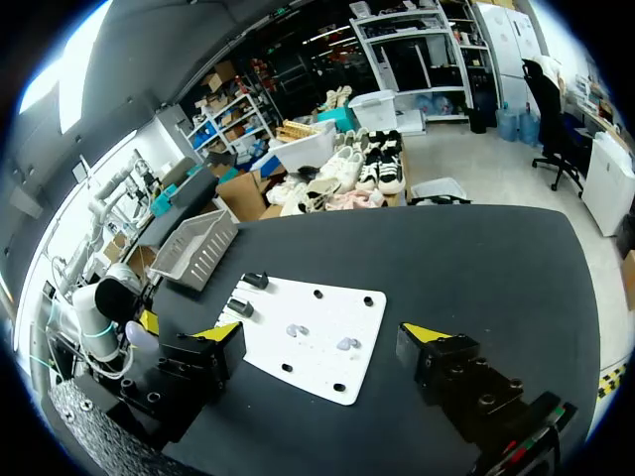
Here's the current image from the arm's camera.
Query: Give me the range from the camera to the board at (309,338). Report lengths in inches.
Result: That's 10.8 inches.
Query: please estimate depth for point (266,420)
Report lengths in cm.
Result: Depth: 21.3 centimetres.
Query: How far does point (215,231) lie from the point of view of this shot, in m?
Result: Roughly 0.512 metres from the viewpoint.
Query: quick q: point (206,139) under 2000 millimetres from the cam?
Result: No.
